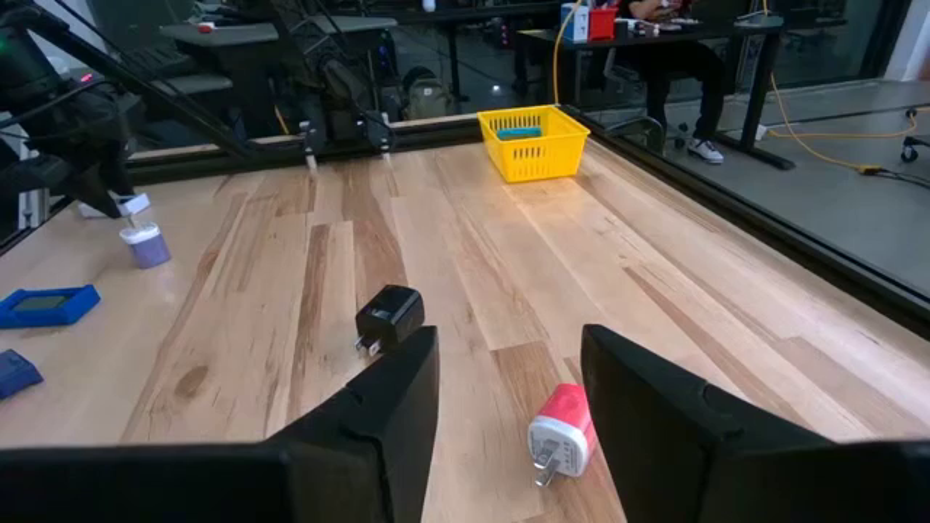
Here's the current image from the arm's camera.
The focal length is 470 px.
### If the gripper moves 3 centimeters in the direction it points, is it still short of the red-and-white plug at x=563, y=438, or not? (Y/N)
Y

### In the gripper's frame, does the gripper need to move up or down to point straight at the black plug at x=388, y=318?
down

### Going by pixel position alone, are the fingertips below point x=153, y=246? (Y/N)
Y

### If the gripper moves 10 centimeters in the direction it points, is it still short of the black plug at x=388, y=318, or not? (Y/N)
Y

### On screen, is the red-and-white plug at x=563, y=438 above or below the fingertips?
below

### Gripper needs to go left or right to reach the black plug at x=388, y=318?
left

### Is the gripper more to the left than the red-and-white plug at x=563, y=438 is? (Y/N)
Y

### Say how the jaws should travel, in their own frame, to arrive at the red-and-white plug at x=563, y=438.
right: 3.2 centimeters, then down: 9.9 centimeters, then forward: 8.2 centimeters

